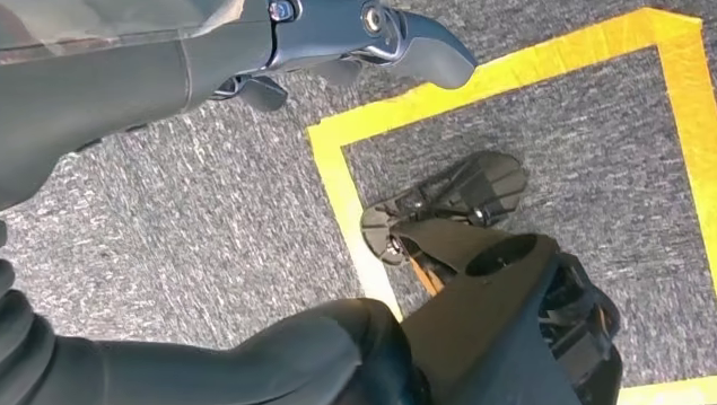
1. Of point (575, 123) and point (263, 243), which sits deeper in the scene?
point (263, 243)
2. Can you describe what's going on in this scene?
The camera looks down at a grey speckled carpet marked with yellow tape that forms an angular outline. Dark robotic parts reach in from the left and the bottom, including a metallic finger-like piece near the top. A black foot-like part rests on the carpet inside the taped area.
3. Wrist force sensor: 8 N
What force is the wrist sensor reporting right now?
The wrist force sensor reads 8 N.
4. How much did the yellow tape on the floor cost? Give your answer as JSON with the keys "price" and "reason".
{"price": null, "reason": "The photo can't show what the tape cost."}
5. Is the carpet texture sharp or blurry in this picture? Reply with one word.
Sharp
